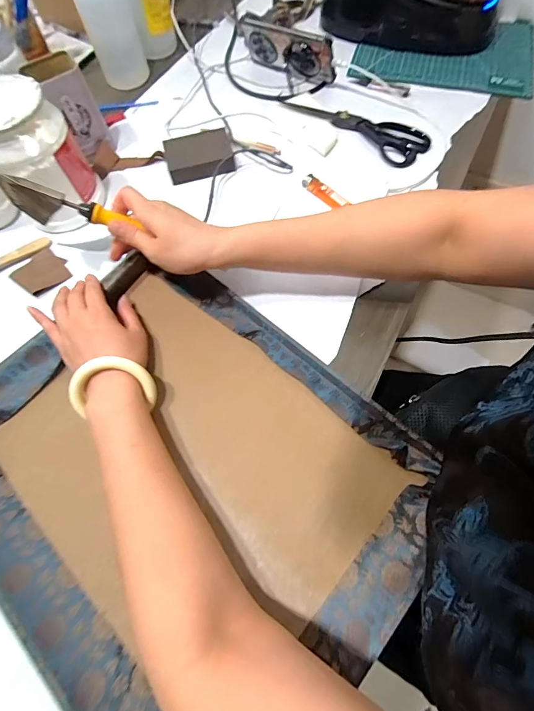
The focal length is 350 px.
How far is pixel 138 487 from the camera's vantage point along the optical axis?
284 mm

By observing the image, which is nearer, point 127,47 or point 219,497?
point 219,497

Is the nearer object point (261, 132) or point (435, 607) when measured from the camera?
point (435, 607)

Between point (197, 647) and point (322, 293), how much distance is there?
0.35 meters

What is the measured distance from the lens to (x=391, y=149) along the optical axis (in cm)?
51.5

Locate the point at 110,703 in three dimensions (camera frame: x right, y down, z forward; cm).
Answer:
(-12.1, 26.9, 27.3)

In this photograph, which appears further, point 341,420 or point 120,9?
point 120,9

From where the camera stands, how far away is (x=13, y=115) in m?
0.40

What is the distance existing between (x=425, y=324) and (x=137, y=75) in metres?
1.05

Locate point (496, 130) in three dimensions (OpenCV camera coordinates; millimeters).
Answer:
(529, -519, 796)

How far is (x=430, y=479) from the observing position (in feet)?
1.07

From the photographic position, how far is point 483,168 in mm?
872

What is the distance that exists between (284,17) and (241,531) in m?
0.87

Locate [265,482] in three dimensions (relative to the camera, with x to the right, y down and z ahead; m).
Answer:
(-0.001, 0.125, 0.347)

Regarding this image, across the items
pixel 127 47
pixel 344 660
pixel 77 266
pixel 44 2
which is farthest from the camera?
pixel 44 2

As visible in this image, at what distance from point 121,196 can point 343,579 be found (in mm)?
428

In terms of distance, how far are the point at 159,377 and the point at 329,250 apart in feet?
0.74

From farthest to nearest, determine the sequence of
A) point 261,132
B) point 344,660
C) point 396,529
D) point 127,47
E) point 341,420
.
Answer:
point 127,47, point 261,132, point 341,420, point 396,529, point 344,660

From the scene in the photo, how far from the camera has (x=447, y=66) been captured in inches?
23.29

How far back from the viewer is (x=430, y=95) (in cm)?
57.2

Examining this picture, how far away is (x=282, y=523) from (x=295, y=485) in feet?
0.12

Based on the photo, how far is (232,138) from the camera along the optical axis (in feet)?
1.74

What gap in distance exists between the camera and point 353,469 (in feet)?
1.14
